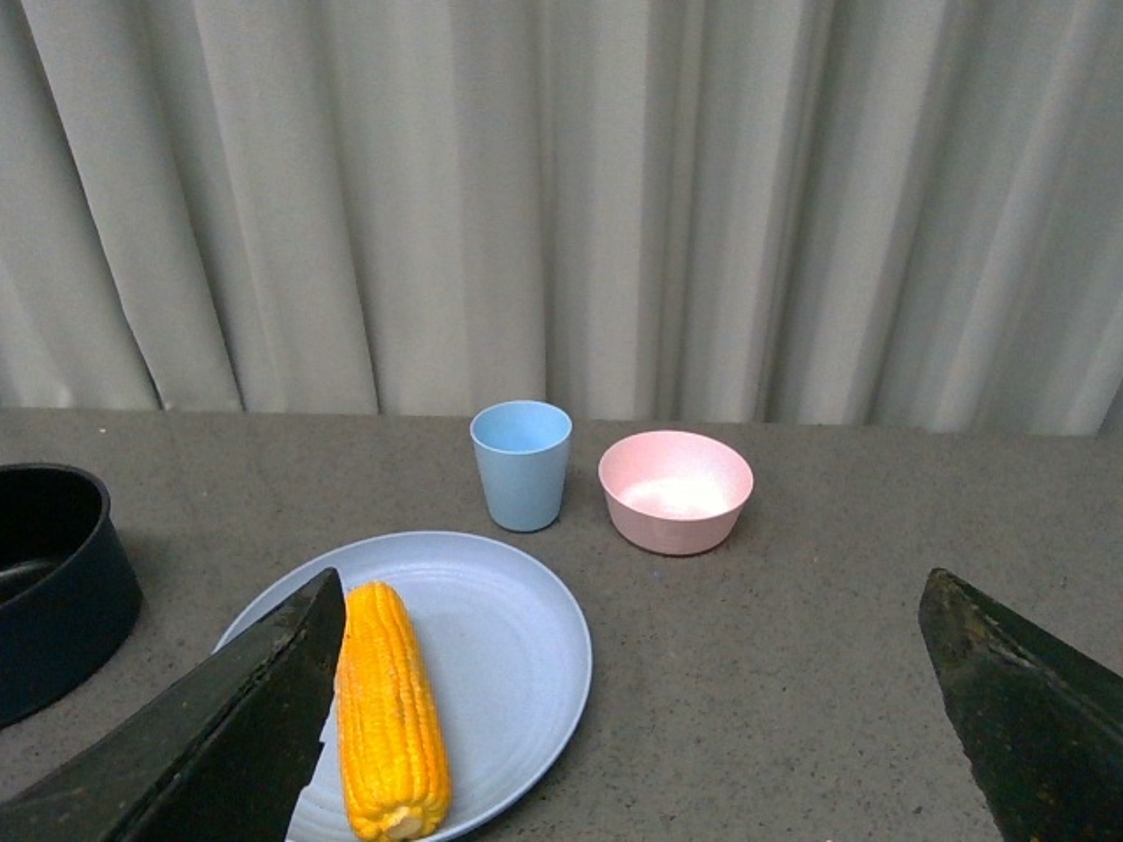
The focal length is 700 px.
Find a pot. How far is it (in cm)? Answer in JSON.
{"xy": [69, 614], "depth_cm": 40.7}
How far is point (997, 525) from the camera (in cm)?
56.4
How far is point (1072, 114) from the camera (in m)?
0.550
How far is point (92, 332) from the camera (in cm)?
67.6
